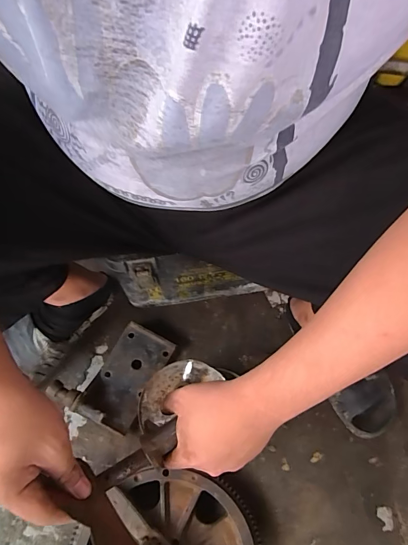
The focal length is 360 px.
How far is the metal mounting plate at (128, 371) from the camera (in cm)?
71.3
